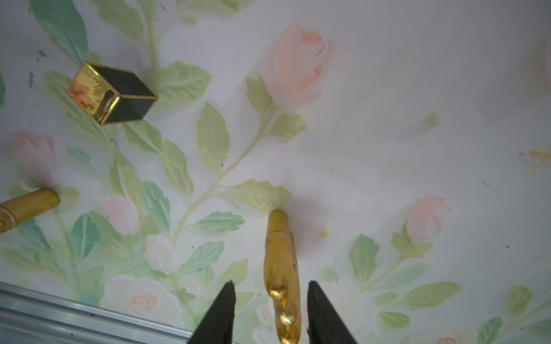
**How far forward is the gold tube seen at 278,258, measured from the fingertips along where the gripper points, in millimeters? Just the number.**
24

